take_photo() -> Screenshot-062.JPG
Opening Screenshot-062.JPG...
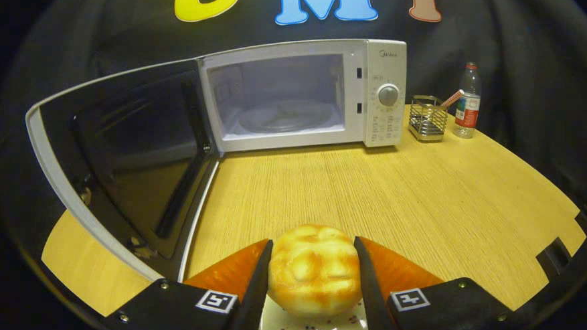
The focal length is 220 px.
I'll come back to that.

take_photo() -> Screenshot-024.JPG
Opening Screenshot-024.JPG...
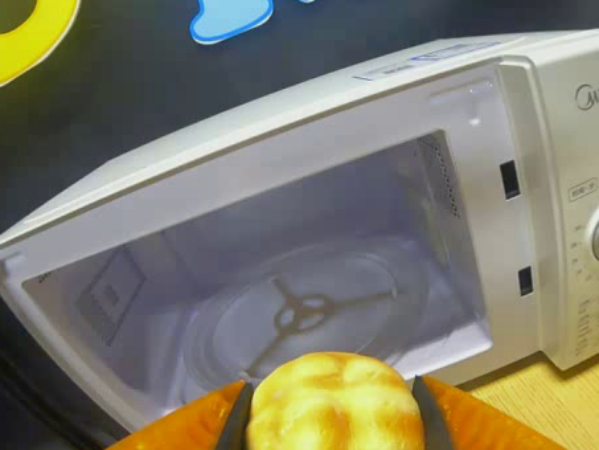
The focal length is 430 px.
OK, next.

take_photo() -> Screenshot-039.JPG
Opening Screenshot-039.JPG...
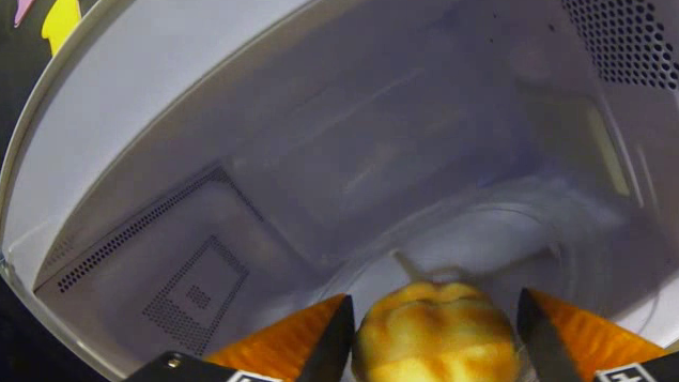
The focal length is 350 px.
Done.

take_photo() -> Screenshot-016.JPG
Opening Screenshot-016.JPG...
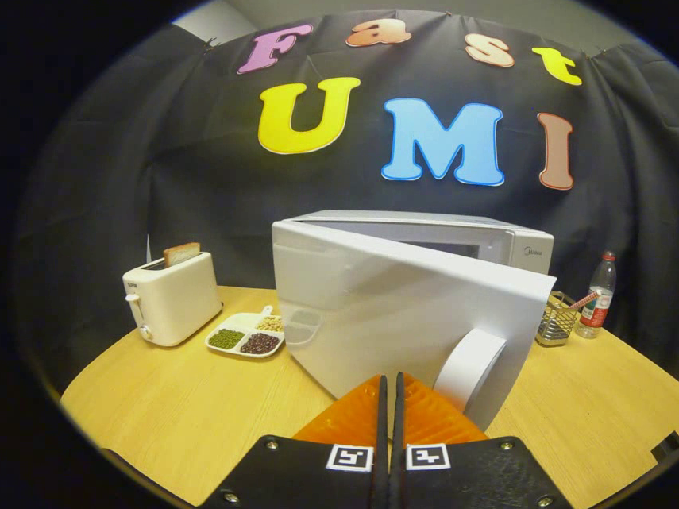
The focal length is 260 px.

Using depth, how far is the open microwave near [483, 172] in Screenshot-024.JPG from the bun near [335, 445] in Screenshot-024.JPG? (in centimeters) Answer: 15.0 centimeters.
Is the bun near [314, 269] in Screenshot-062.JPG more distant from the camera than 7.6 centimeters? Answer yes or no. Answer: Yes.
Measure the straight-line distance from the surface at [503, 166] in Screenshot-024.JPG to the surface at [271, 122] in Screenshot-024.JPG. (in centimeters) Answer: 11.0 centimeters.
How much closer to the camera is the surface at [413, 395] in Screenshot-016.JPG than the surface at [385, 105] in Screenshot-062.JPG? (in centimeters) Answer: 24.6 centimeters.
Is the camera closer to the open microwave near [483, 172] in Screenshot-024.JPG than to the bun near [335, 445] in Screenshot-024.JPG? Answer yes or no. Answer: No.
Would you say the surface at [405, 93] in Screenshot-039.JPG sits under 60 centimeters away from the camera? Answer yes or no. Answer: Yes.
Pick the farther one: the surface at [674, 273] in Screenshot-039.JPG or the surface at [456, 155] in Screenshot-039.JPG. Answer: The surface at [456, 155] in Screenshot-039.JPG.
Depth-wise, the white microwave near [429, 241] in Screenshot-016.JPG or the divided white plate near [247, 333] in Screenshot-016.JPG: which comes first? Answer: The white microwave.
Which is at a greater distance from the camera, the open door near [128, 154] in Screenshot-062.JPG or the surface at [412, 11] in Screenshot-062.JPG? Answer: The surface at [412, 11] in Screenshot-062.JPG.
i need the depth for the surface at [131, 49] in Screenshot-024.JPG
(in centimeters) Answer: 47.8 centimeters.
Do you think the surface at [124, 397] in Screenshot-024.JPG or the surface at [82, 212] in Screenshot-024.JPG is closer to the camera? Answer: The surface at [82, 212] in Screenshot-024.JPG.
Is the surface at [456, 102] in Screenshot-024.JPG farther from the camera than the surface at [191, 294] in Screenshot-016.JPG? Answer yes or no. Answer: No.
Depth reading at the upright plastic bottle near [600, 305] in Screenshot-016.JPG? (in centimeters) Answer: 31.1 centimeters.
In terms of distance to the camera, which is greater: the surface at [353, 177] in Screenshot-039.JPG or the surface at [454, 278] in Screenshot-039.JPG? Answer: The surface at [353, 177] in Screenshot-039.JPG.
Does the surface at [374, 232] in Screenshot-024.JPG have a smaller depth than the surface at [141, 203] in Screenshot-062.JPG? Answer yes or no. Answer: No.
